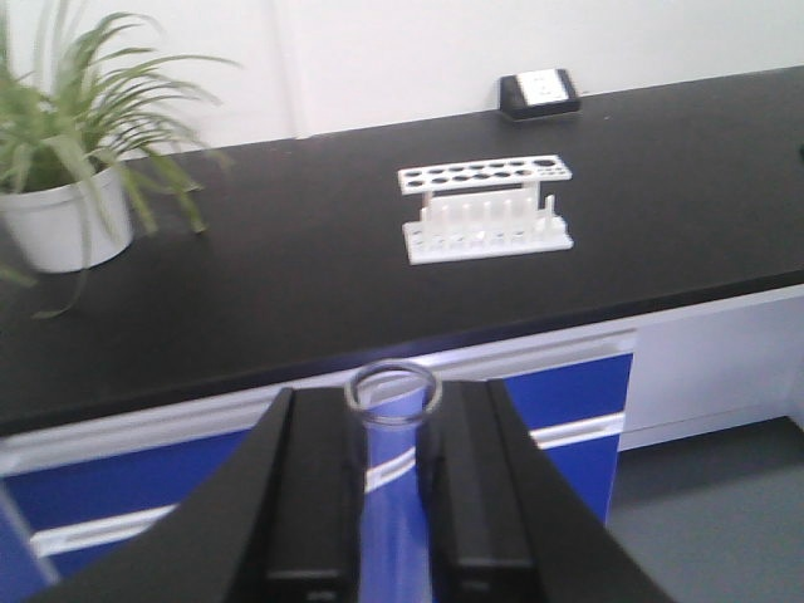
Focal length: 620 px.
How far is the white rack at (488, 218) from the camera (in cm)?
86.4
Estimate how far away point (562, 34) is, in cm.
128.7
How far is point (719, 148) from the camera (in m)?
1.071
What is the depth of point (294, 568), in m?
0.076
